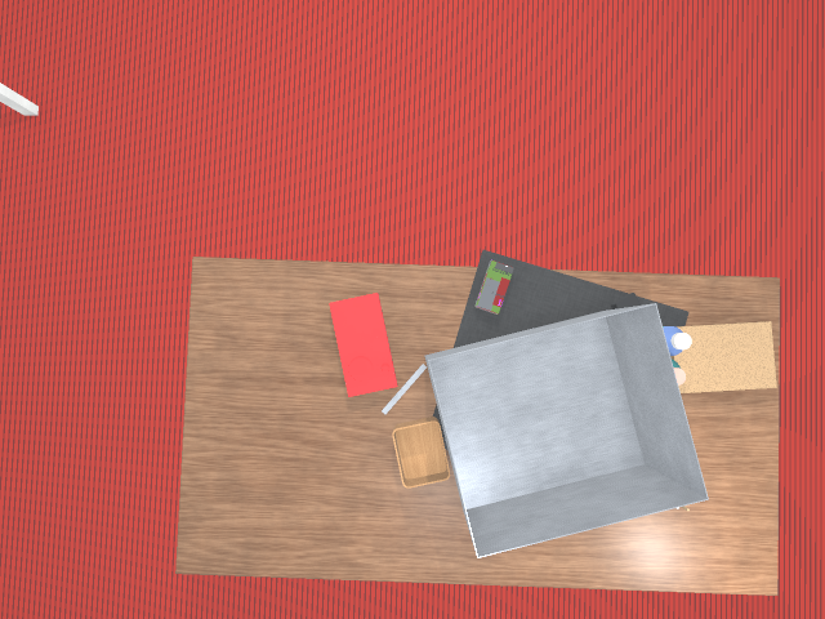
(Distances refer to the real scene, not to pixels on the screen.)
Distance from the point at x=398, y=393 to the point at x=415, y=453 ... 12.1 centimeters
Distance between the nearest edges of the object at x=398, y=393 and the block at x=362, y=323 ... 0.8 centimeters
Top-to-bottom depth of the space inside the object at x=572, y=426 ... 25.2 centimeters
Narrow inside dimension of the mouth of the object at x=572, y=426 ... 31.0 centimeters
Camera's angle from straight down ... 3 deg
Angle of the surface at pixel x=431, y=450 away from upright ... 90 deg
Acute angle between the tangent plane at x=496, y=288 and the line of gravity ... 90 deg
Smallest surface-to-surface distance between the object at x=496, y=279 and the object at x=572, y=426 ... 4.4 centimeters
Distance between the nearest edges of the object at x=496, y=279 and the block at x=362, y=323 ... 18.1 centimeters
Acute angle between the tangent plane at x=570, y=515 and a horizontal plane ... 90 deg
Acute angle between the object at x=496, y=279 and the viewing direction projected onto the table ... 18 deg
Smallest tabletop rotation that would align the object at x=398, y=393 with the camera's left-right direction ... 49 deg
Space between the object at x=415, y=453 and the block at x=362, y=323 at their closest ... 7.3 centimeters
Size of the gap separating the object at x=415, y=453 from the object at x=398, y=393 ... 2.9 centimeters
